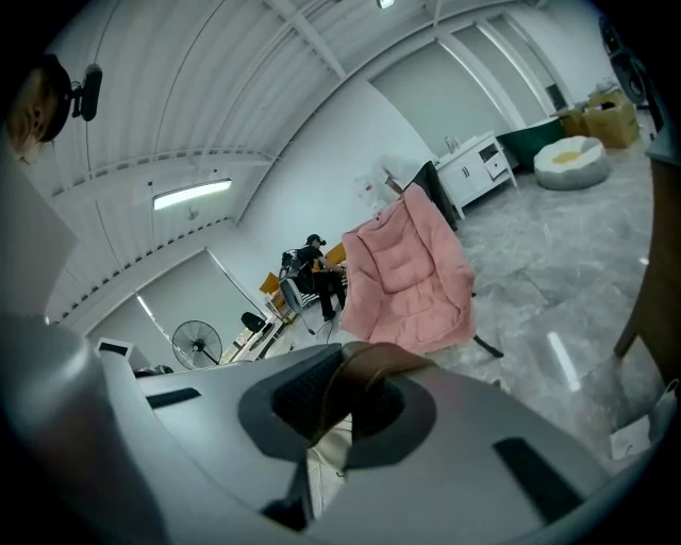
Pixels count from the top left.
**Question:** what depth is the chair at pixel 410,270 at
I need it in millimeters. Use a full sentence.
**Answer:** The chair at pixel 410,270 lies at roughly 900 millimeters from the camera.

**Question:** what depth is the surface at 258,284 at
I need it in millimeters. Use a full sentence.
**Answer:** The surface at 258,284 lies at roughly 3481 millimeters from the camera.

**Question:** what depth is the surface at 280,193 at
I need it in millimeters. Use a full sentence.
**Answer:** The surface at 280,193 lies at roughly 2851 millimeters from the camera.

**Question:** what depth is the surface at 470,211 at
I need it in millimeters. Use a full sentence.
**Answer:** The surface at 470,211 lies at roughly 1767 millimeters from the camera.

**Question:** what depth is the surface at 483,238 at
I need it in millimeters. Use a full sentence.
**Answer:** The surface at 483,238 lies at roughly 1238 millimeters from the camera.

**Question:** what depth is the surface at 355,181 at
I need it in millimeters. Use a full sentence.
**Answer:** The surface at 355,181 lies at roughly 2186 millimeters from the camera.

